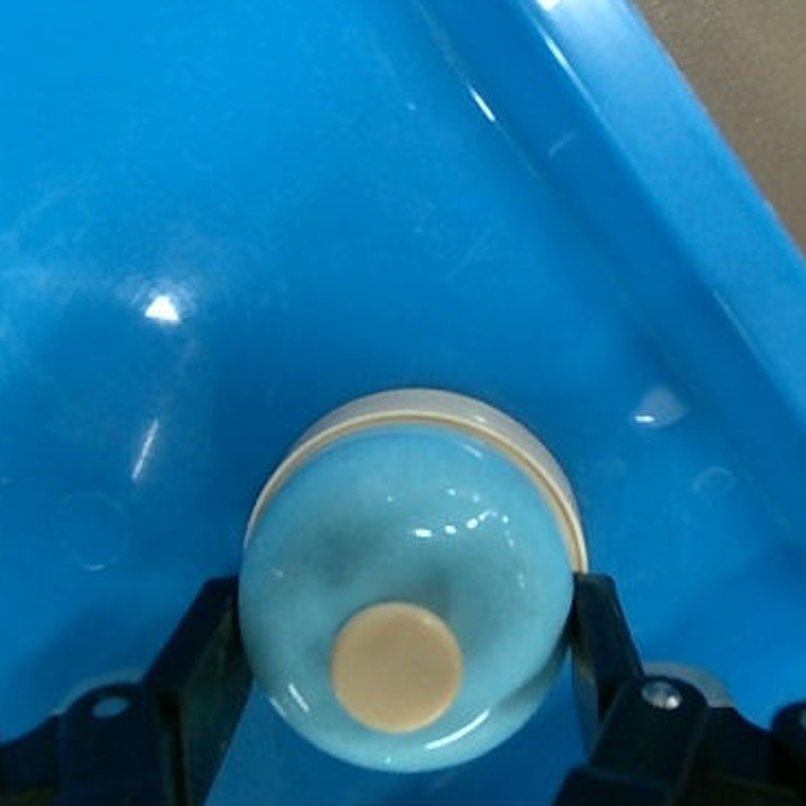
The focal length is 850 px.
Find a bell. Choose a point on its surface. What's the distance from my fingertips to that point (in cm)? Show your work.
Where the fingertips would meet: at (407, 614), depth ~ 16.4 cm
Bell: at (408, 577), depth ~ 13.0 cm
Forward = object depth - fingertip depth = 13.0 - 16.4 = -3.4 cm
Right of the fingertips ~ 0.2 cm
Down from the fingertips ~ -1.8 cm
Straight-line distance = sqrt(forward**2 + right**2 + down**2) = sqrt((-3.4)**2 + 0.2**2 + (-1.8)**2) = 3.9 cm
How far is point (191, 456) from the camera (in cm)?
16.7
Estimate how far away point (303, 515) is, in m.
0.14
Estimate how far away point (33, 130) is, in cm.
15.8
